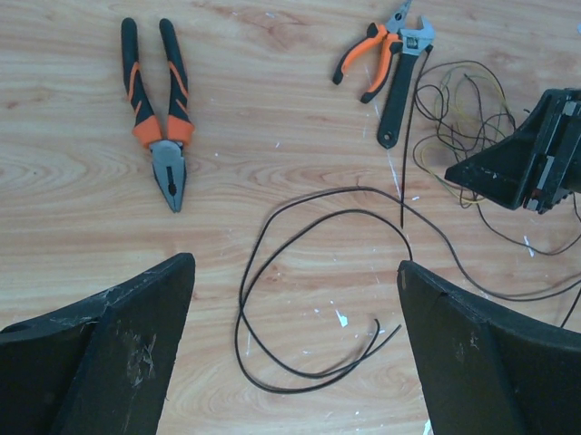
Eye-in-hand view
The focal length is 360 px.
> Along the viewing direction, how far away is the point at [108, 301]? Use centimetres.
9.2 cm
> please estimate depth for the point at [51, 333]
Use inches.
2.7 in
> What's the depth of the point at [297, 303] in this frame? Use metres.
0.343 m
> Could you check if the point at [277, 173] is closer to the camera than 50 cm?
yes
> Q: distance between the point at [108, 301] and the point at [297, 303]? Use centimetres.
26.2 cm
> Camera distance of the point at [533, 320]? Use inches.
3.4 in
